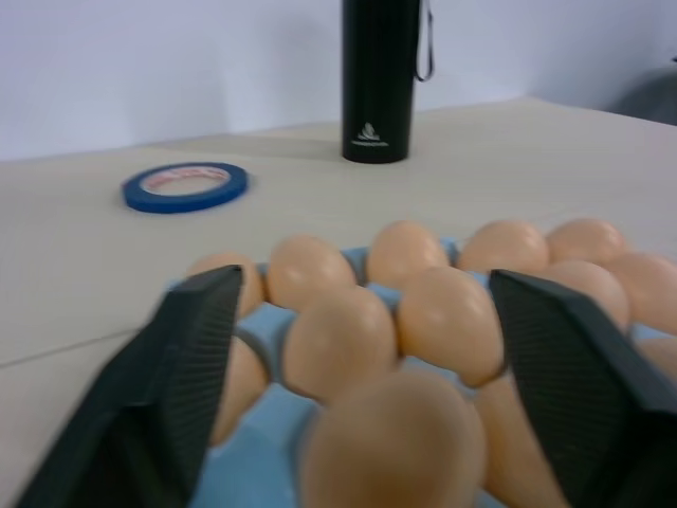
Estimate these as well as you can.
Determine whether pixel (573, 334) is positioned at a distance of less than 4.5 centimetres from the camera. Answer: no
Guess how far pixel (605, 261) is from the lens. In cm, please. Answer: 18.0 centimetres
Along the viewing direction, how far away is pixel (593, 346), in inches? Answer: 2.5 inches
